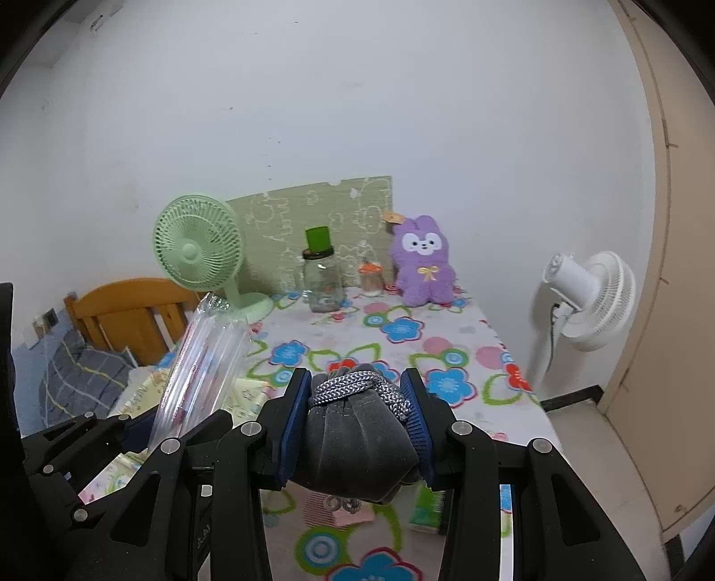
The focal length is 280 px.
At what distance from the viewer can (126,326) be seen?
79.6 centimetres

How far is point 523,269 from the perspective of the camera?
698 mm

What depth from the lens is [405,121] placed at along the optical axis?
21.43 inches

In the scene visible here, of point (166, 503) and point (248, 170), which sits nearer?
point (166, 503)

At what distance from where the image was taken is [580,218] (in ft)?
1.997

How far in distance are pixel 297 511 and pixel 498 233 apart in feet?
2.453

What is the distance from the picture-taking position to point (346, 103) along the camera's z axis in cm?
52.8

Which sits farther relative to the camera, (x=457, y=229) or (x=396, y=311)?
(x=457, y=229)

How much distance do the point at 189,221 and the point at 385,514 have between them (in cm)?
55.9

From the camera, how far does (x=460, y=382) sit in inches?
14.63

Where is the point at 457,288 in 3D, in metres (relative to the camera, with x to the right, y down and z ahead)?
(0.255, -0.045, 0.655)

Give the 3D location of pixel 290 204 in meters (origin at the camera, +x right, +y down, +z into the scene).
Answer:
(-0.163, -0.256, 0.650)

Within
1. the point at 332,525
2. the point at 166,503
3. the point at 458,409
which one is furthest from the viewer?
the point at 458,409

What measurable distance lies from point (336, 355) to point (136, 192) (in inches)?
31.83

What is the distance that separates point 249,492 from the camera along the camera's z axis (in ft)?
0.165

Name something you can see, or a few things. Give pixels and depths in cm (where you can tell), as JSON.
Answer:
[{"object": "white fan", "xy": [590, 300], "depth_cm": 51.3}, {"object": "dark grey velvety drawstring pouch", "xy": [358, 447], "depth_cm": 8.4}, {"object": "glass jar", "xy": [323, 282]}, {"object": "purple plush bunny", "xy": [422, 262], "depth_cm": 57.8}, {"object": "grey-and-white braided cord", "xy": [353, 387]}]

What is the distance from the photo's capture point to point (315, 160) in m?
0.597

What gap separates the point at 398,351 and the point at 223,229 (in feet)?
1.302
